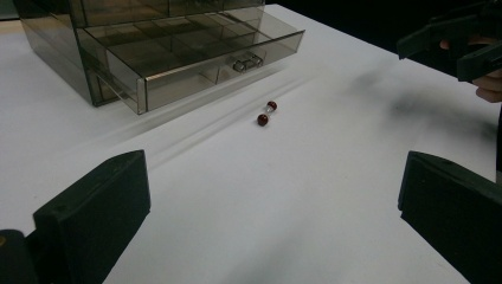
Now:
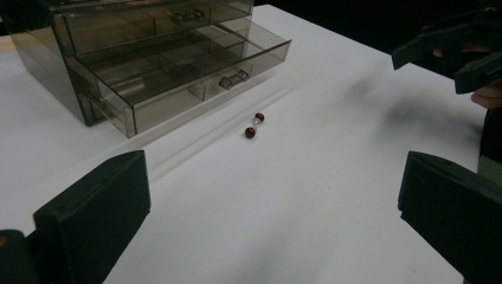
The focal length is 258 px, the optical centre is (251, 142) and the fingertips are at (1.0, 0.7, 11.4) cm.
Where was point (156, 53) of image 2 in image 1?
[168, 35]
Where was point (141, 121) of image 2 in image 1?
[153, 99]
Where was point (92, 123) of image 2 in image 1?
[100, 104]
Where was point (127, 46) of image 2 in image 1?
[136, 27]
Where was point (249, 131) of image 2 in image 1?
[262, 118]
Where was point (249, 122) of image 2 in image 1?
[261, 110]
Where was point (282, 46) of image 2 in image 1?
[295, 35]
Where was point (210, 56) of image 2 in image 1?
[221, 43]
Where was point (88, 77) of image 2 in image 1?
[97, 51]
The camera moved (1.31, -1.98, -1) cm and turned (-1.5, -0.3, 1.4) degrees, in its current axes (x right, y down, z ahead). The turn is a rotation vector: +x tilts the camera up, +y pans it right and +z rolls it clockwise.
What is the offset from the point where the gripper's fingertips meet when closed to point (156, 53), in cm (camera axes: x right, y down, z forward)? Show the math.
In image 1: (168, 35)
Lens distortion: small
Corrected for the turn = (168, 35) rotated by (1.5, 0.3, -1.4) degrees = (166, 29)
Shift in y = 29 − 53 = -24 px
Pixels from centre = 29 − 142 = -113 px
Depth = (focal length × move down − pixels from centre × move ahead) / shift = (258 × (-1.98) − (-113) × (-1)) / (-24) = (-510.84 − 113) / (-24) = -623.84 / (-24) = 26.0 cm
Right of the camera = (x − centre x) × depth / focal length = (156 − 251) × 26.0 / 258 = -9.6 cm
Down from the camera = (y − centre y) × depth / focal length = (53 − 142) × 26.0 / 258 = -9.0 cm
From the fingertips = (right, down, depth) − fingertips = (-9.6, -9.0, 26.0) − (1.0, 0.7, 11.4) = (-10.6, -9.7, 14.6) cm
Between the fingers? no
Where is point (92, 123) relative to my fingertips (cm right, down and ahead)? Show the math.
In image 1: (100, 104)
Lens distortion: small
Corrected for the turn = (100, 104) rotated by (1.5, 0.3, -1.4) degrees = (100, 101)
Shift in y = 101 − 123 = -22 px
Pixels from centre = 101 − 142 = -41 px
Depth = (focal length × move down − pixels from centre × move ahead) / shift = (258 × (-1.98) − (-41) × (-1)) / (-22) = (-510.84 − 41) / (-22) = -551.84 / (-22) = 25.1 cm
Right of the camera = (x − centre x) × depth / focal length = (92 − 251) × 25.1 / 258 = -15.5 cm
Down from the camera = (y − centre y) × depth / focal length = (123 − 142) × 25.1 / 258 = -1.8 cm
From the fingertips = (right, down, depth) − fingertips = (-15.5, -1.8, 25.1) − (1.0, 0.7, 11.4) = (-16.5, -2.5, 13.7) cm
Between the fingers? no
